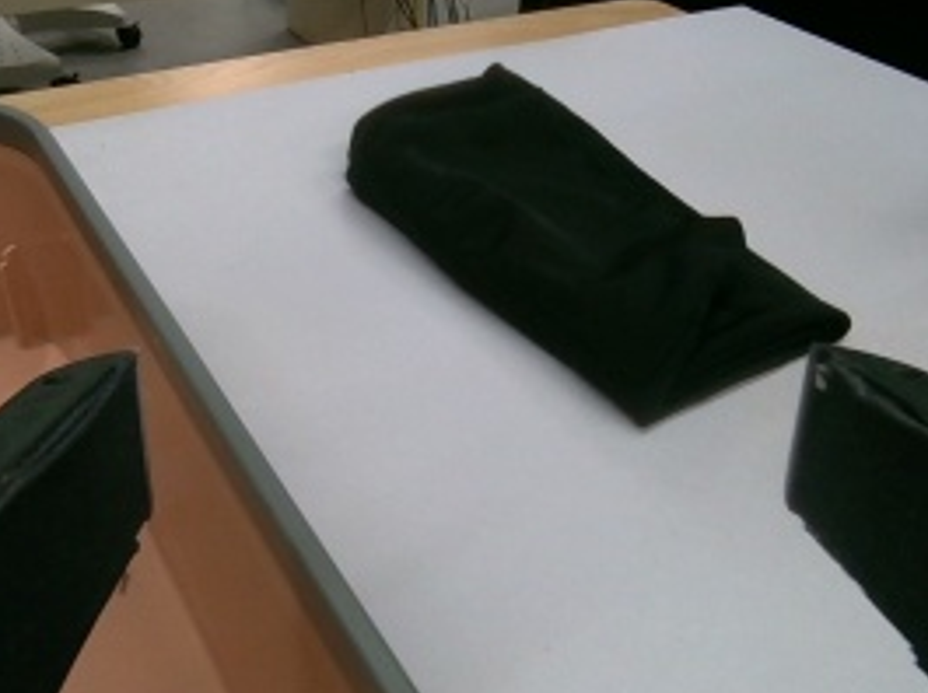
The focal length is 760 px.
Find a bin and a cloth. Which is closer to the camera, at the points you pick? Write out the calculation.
Bin: at (173, 376), depth: about 15.9 cm
Cloth: at (586, 264), depth: about 30.3 cm
Depths: 15.9 < 30.3
Closer to the camera: bin
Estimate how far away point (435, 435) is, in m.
0.263
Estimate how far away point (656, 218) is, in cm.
33.5
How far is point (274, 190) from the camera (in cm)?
37.4
